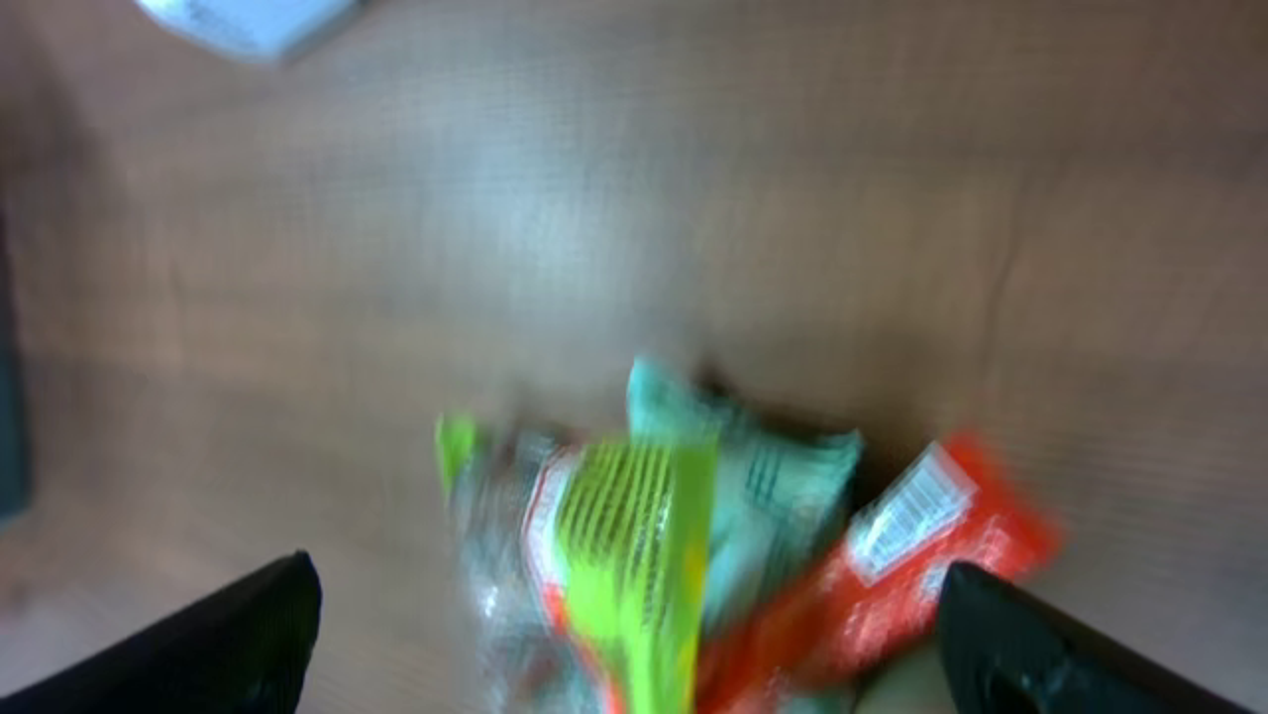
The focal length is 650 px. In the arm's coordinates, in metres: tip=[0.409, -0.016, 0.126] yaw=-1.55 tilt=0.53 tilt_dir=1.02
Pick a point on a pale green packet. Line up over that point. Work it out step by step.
Pale green packet: pixel (781, 482)
Going straight down, the gripper lands at: (812, 404)
Offset right in the picture ~ -0.001 m
Offset up in the picture ~ -0.017 m
Picture right, in the arm's axes = (cos(yaw), sin(yaw)) = (cos(-1.55), sin(-1.55)) = (0.021, -1.000)
Picture up, in the arm's axes = (-sin(yaw), cos(yaw)) = (1.000, 0.021)
Move = offset right * picture right + offset up * picture up = -0.001 * (0.021, -1.000) + (-0.017) * (1.000, 0.021) = (-0.017, 0.001) m
New position = tip + move = (0.409, -0.016) + (-0.017, 0.001) = (0.392, -0.015) m
Distance to move = sqrt((-0.017)**2 + 0.001**2) = 0.017 m
Lined up before the move (within 0.02 m)? 0.017 < 0.02, so yes
